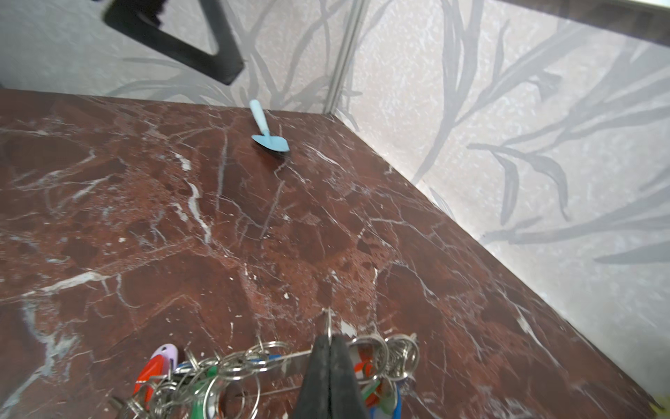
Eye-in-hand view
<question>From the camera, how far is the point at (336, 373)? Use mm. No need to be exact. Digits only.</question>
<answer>72</answer>
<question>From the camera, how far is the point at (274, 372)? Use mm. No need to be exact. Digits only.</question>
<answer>216</answer>
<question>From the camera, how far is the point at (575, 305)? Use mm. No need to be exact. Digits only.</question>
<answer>418</answer>
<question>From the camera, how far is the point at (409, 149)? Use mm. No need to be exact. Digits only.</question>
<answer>628</answer>
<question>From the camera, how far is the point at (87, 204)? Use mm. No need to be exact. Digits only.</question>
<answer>278</answer>
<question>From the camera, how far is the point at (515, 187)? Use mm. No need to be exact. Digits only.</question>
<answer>463</answer>
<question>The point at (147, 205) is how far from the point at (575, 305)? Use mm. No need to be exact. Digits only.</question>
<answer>702</answer>
